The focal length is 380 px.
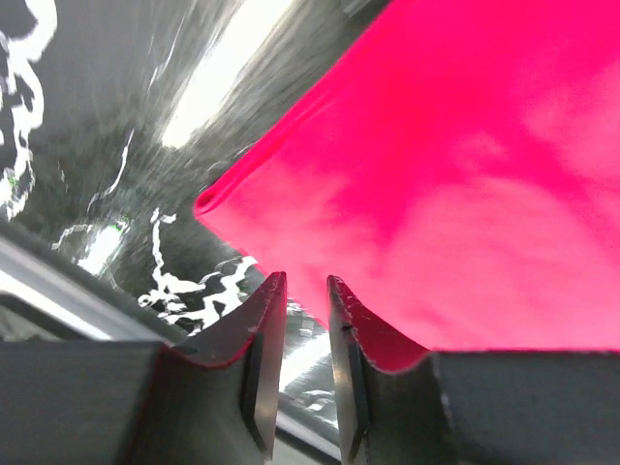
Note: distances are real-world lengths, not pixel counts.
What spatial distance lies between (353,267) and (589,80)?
121 millimetres

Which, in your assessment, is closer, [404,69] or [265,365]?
[265,365]

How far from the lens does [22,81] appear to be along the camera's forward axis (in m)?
0.159

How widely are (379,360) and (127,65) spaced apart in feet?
0.498

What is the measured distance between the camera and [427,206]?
0.553ft

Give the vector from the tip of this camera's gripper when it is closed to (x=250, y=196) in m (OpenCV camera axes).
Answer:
(-0.026, -0.038, 0.023)

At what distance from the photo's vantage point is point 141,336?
0.238 metres

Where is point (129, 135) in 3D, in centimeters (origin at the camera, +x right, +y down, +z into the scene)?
(-8.1, -4.5, 16.7)

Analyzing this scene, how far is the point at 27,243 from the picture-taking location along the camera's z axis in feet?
0.676

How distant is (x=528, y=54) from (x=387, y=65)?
5.0cm

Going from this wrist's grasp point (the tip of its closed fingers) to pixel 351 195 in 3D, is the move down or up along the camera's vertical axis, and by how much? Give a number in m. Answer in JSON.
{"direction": "up", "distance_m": 0.038}

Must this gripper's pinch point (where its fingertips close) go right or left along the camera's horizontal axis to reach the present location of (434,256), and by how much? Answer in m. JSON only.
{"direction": "right", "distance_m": 0.061}

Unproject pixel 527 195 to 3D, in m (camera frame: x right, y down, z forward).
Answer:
(0.093, -0.018, 0.162)

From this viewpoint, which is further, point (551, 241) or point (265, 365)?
point (551, 241)

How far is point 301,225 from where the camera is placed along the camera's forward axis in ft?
0.586

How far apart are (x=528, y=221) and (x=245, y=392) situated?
15.1 cm

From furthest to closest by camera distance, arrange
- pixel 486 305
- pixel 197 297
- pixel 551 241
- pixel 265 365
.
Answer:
pixel 197 297 → pixel 486 305 → pixel 551 241 → pixel 265 365

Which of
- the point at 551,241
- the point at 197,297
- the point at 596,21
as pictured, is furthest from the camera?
the point at 197,297

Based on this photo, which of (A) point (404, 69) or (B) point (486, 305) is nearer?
(A) point (404, 69)

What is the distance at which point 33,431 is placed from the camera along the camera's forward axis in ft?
0.096

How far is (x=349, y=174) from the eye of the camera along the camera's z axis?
0.538 feet

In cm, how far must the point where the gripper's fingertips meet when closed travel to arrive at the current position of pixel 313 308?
6.0

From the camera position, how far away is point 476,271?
18.3cm

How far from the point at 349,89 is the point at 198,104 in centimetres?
6.3

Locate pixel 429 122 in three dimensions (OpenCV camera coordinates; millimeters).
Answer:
(47, -45, 150)

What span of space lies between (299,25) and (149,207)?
0.361 ft

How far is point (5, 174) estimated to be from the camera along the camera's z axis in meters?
0.184
